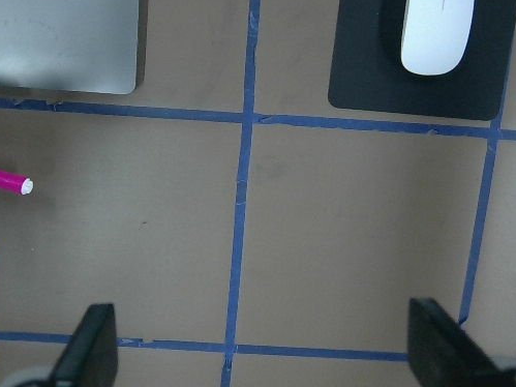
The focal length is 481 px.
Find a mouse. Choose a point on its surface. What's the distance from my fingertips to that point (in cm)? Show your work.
Where the fingertips would meet: pixel (258, 312), depth ≈ 16.0 cm
Mouse: pixel (438, 10), depth ≈ 42.0 cm
Ahead = object depth - fingertip depth = 42.0 - 16.0 = 26.0 cm
Right of the fingertips ≈ 17.6 cm
Down from the fingertips ≈ -16.9 cm
Total distance = √(ahead² + right² + down²) = √(26.0² + 17.6² + (-16.9)²) = 35.7 cm
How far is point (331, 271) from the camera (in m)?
0.485
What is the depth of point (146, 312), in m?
0.490
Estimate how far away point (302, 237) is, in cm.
47.8
